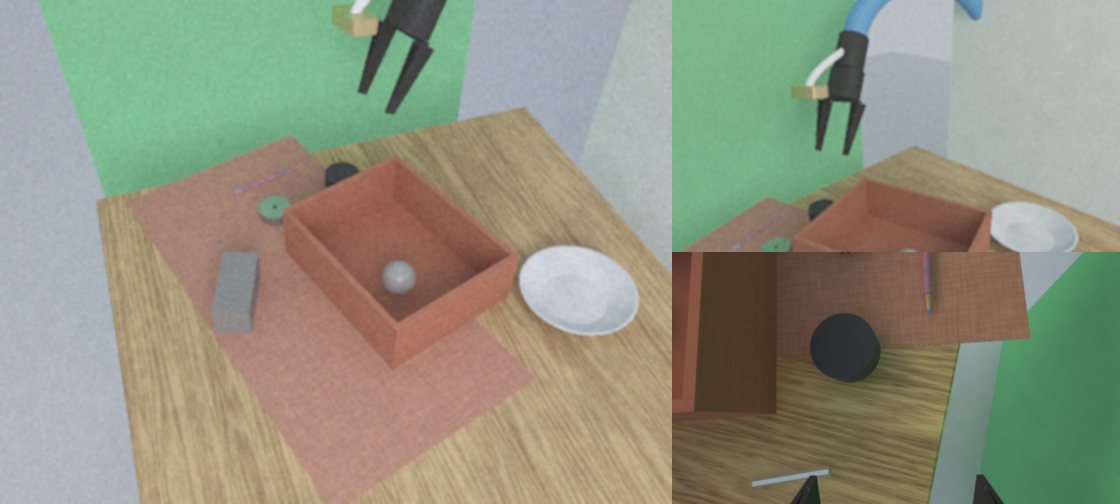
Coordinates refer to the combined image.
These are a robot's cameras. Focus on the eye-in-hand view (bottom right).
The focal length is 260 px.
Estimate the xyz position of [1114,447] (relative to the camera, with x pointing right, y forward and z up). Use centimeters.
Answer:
(28.6, 33.7, -9.1)

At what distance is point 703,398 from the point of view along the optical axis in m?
0.146

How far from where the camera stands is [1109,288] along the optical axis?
0.420 m

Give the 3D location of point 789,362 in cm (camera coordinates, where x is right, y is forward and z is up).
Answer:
(-9.2, 22.4, 1.3)

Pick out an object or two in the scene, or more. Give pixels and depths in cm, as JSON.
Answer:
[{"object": "cylinder", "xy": [845, 348], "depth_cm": 19.6}]

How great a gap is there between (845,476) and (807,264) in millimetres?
189

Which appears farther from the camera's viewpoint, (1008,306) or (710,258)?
(1008,306)

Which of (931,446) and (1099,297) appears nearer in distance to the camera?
(931,446)

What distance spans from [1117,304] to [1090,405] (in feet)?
0.518

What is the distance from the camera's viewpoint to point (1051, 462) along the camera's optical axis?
0.485 m

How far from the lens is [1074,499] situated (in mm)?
396

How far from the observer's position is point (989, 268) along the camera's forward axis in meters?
0.217

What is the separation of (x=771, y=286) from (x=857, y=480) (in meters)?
0.181

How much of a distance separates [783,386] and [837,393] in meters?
0.049

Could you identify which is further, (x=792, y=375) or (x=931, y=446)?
(x=792, y=375)

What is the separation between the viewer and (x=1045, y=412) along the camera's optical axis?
0.554 meters

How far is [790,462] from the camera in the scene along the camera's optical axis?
0.688 feet

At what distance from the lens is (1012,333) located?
8.12 inches
